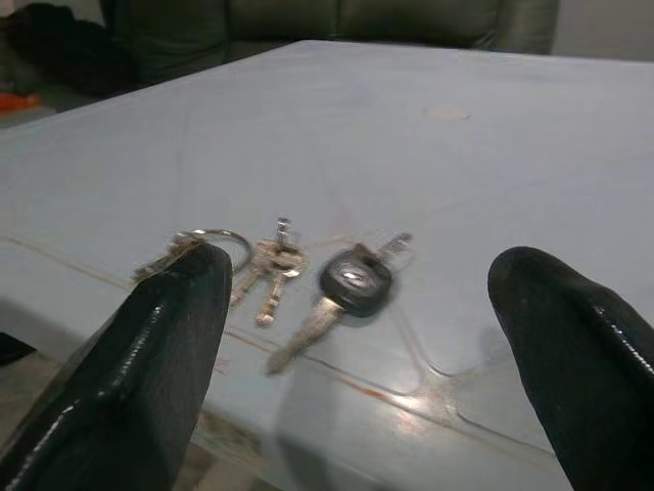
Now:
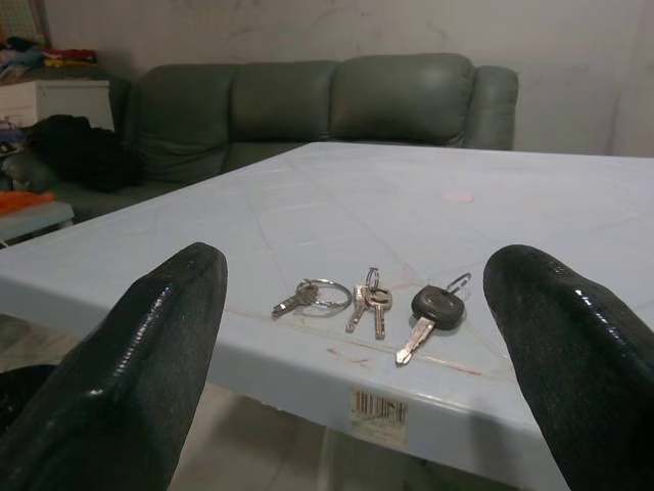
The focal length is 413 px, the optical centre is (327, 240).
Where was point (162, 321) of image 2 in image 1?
on the gripper
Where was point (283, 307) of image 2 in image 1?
[149, 271]
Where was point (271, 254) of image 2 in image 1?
[180, 187]
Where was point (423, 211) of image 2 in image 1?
[400, 132]
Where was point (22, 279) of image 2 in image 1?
out of view
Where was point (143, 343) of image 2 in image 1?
on the gripper
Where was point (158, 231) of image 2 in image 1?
[62, 151]
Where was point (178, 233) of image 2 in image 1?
[83, 154]
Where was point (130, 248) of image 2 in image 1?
[14, 172]
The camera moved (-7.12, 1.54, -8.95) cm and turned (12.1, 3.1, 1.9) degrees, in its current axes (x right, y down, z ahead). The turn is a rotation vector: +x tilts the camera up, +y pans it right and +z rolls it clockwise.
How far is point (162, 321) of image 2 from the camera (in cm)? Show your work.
Match in image 1: it moves with the camera, so can't triangulate
Depth by eye ≈ 6.6 cm
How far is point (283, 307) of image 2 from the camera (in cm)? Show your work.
Match in image 1: (149, 271)
Lens distortion: small
With the camera's turn undone = (149, 271) rotated by (-12.1, -3.1, -1.9) degrees = (116, 370)
Parallax in x = 116 - 283 = -167 px
Pixels from centre = 116 - 327 = -211 px
Depth = (focal length * move right - pixels from centre * move ahead) / parallax = (413 * (-7.12) - (-211) * (-8.95)) / (-167) = (-2940.56 - 1888.45) / (-167) = -4829.01 / (-167) = 28.9 cm
